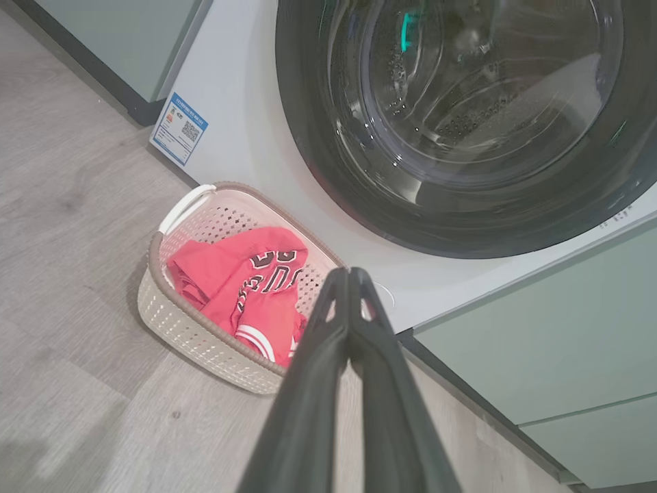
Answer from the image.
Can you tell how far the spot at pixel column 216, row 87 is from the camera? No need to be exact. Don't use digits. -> fifty-two centimetres
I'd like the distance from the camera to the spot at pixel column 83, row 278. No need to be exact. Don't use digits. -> forty-eight centimetres
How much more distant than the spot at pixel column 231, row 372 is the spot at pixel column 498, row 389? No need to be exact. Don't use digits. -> twenty-eight centimetres
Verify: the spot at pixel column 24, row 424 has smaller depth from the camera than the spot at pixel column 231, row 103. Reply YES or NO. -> YES
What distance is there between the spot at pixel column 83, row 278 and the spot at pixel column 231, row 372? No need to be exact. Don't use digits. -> twenty-four centimetres
